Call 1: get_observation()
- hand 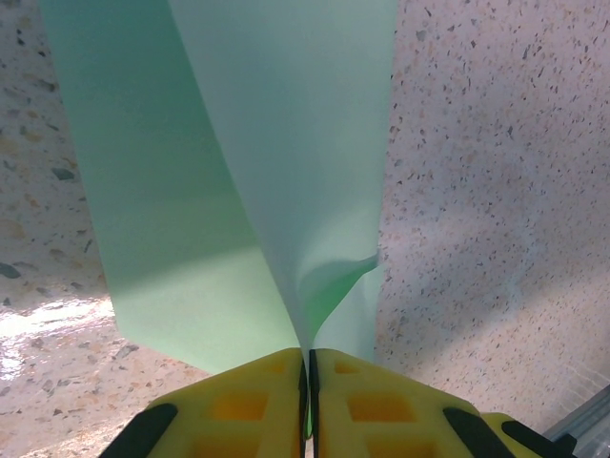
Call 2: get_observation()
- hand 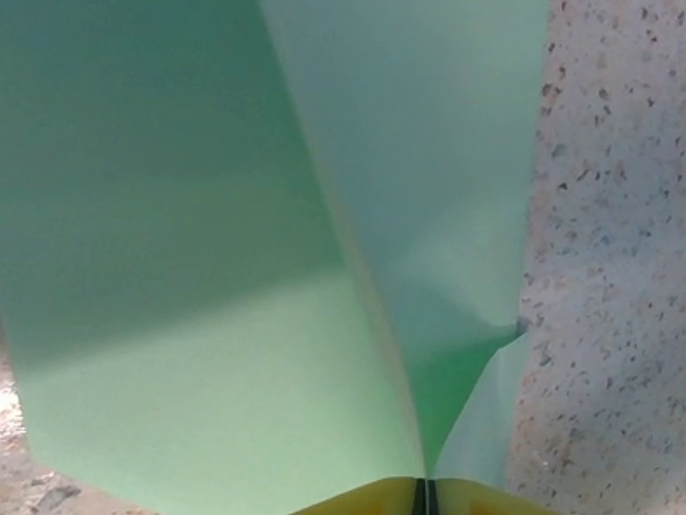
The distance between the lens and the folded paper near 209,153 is 10.6 cm.
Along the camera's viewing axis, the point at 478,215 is 13.2 cm out.
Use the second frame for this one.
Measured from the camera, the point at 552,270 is 14.7 cm away.
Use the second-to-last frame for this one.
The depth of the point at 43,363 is 9.8 cm.
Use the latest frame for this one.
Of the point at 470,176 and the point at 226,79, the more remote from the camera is the point at 470,176.
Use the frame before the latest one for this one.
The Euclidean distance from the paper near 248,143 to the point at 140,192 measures 3.2 cm.
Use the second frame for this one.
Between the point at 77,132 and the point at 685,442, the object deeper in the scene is the point at 685,442.
